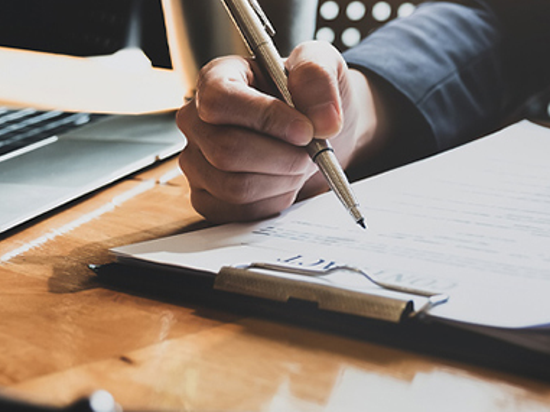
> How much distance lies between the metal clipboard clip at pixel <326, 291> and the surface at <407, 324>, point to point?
1.3 inches.
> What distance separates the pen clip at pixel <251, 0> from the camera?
23.3 inches.
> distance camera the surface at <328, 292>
17.8 inches.
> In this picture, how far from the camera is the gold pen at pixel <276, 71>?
22.0 inches.
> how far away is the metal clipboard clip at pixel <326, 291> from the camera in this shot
17.8 inches.
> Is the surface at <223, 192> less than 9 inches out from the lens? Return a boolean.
False
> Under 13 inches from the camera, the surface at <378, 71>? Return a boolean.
False
